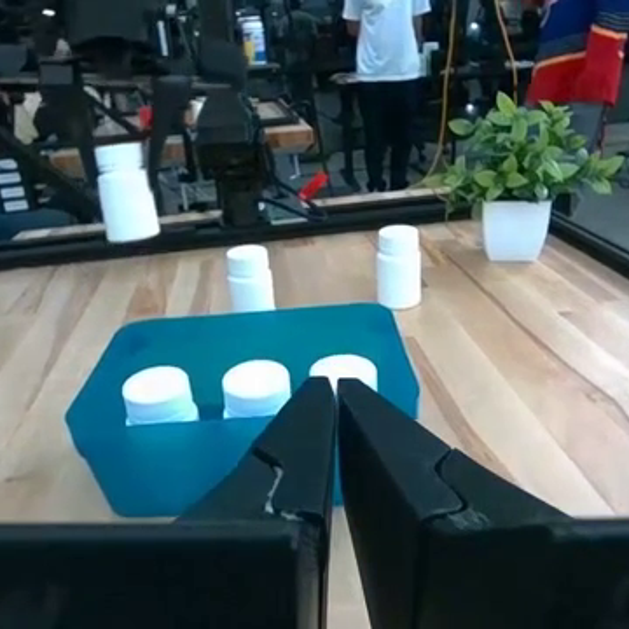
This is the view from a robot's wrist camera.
<question>Is it true that the potted plant is anywhere but the right half of the image?
Options: yes | no</question>
<answer>no</answer>
<question>Suppose the right side of the image were blacked out. Would the potted plant be hidden?
Options: yes | no</question>
<answer>yes</answer>
